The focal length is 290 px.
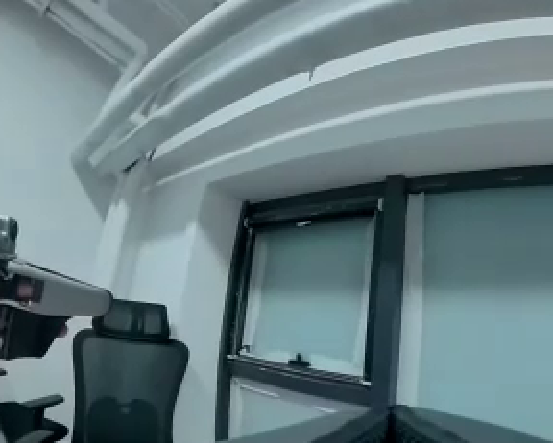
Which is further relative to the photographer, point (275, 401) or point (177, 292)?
point (177, 292)

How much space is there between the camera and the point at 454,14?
0.625 m

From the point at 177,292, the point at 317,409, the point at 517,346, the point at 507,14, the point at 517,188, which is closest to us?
the point at 507,14

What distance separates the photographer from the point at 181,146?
1751 mm

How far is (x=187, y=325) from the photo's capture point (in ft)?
4.706

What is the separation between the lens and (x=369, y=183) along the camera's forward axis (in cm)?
126.0

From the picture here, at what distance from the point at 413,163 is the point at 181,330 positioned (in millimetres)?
1285

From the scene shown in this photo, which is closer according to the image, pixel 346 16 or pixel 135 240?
pixel 346 16

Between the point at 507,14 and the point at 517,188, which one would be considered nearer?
the point at 507,14

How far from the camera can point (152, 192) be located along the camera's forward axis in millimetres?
2115

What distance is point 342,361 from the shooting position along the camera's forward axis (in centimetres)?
115.2

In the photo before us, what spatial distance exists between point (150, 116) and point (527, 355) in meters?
1.966

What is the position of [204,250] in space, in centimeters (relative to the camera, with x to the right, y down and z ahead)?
(-36.8, 14.0, 156.8)

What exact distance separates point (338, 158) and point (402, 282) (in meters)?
0.555

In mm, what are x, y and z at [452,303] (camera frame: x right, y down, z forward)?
(625, 301, 893)

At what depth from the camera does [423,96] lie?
929 mm

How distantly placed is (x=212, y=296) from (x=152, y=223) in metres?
0.704

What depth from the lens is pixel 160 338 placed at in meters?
1.318

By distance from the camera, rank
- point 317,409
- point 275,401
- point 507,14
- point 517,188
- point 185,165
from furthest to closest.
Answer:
point 185,165 → point 275,401 → point 317,409 → point 517,188 → point 507,14

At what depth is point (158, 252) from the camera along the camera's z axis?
1774 millimetres

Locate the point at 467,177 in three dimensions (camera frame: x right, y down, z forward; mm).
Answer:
(724, -200, 969)

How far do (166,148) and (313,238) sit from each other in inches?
42.50

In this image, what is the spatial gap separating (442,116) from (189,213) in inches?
51.75
